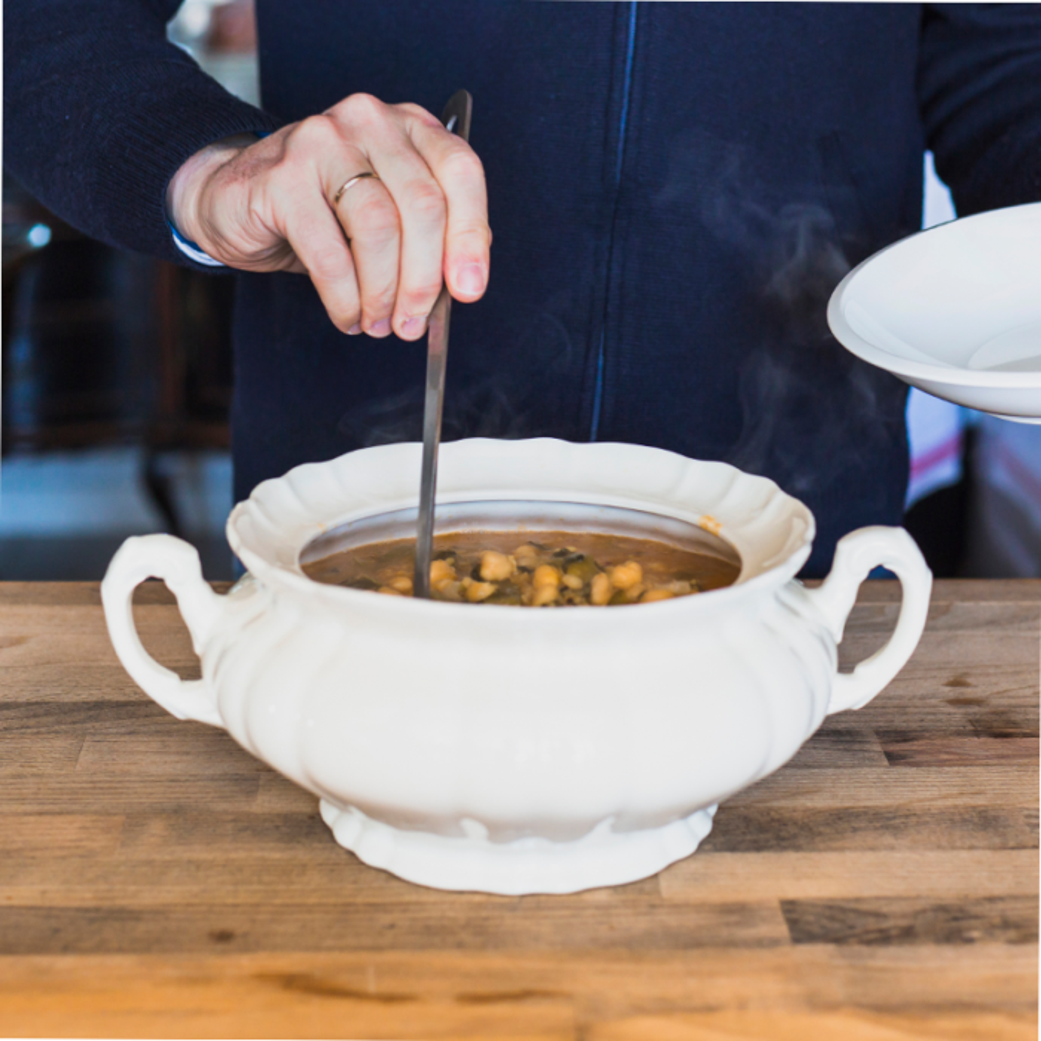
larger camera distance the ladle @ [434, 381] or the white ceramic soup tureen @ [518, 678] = The ladle
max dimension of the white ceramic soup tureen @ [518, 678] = 31 cm
